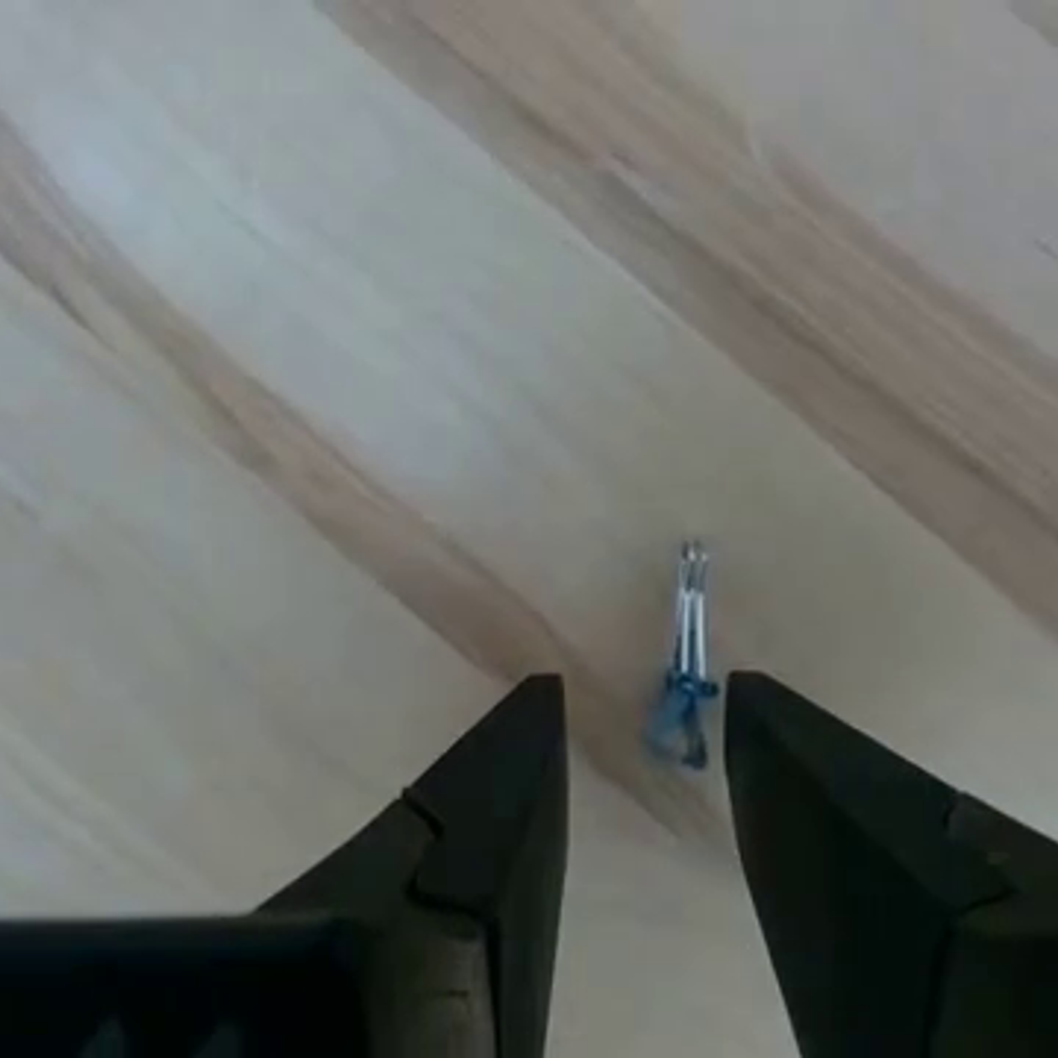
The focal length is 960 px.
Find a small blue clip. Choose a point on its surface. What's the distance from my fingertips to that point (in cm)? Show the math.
Where the fingertips would meet: pixel (636, 705), depth ≈ 11.0 cm
Small blue clip: pixel (674, 733), depth ≈ 11.5 cm
Ahead = object depth - fingertip depth = 11.5 - 11.0 = 0.5 cm
Right of the fingertips ≈ 0.5 cm
Down from the fingertips ≈ 0.4 cm
Straight-line distance = √(ahead² + right² + down²) = √(0.5² + 0.5² + 0.4²) = 0.8 cm
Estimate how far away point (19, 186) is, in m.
0.12
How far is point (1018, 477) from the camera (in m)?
0.11
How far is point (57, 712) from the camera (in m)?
0.12
